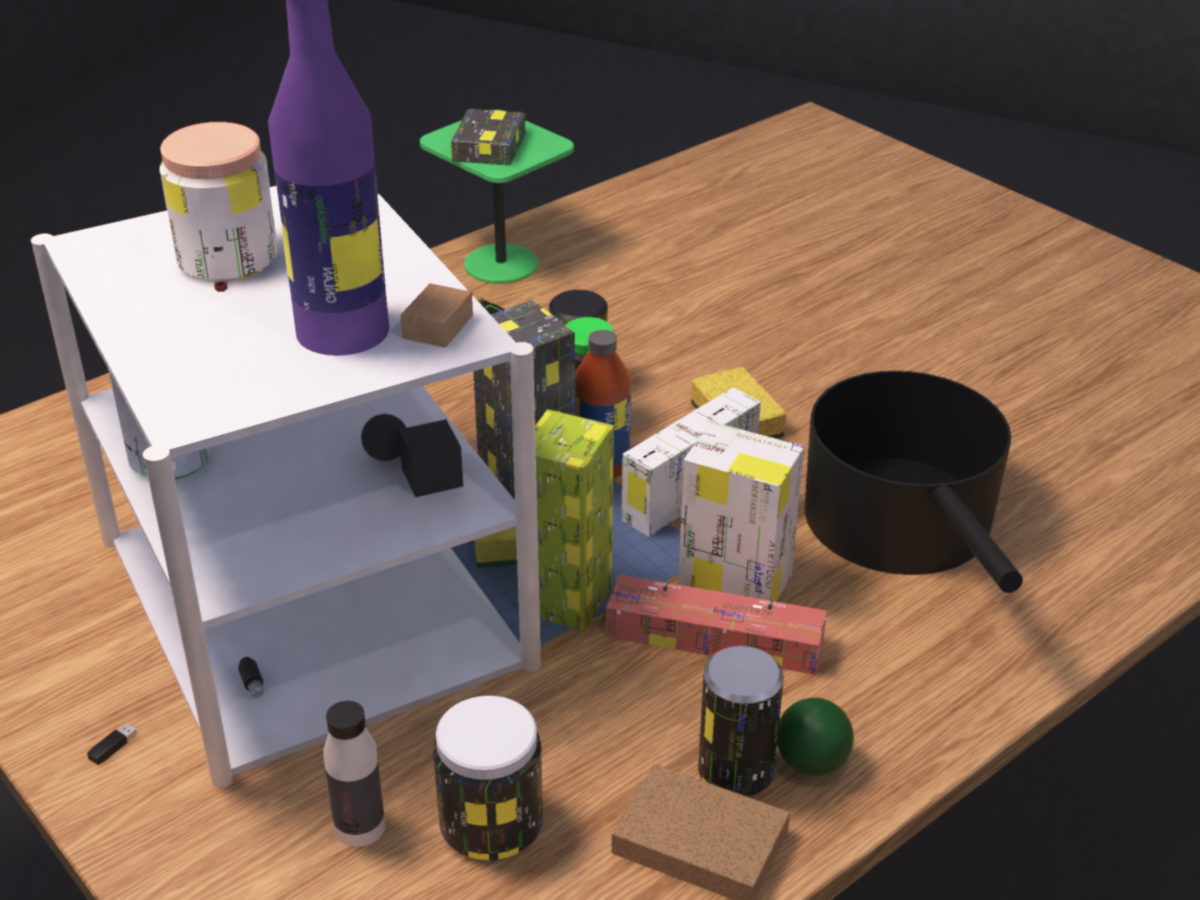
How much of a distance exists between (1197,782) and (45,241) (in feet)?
5.775

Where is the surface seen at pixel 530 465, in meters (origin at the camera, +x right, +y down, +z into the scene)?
(-0.058, 0.013, 1.336)

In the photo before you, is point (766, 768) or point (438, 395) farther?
point (438, 395)

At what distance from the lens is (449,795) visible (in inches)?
49.77

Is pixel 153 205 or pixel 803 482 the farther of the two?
pixel 153 205

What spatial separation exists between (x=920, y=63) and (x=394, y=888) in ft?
10.938

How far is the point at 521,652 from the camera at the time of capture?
1.469m

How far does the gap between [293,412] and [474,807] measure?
0.343 metres

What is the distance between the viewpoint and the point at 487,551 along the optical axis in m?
1.582

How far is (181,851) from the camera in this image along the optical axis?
4.288 ft

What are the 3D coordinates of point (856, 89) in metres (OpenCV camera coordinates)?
(0.690, -0.969, 4.270)

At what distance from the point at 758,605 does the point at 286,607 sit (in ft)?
1.489

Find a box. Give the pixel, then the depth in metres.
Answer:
(714,622), 1.475 metres

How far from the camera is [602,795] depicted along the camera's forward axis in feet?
4.452

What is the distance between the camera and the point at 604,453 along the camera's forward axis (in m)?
1.449

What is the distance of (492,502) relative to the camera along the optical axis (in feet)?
4.565

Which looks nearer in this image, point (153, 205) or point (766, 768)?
point (766, 768)

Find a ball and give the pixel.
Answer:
(382,437)

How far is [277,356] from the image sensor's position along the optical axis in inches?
49.82
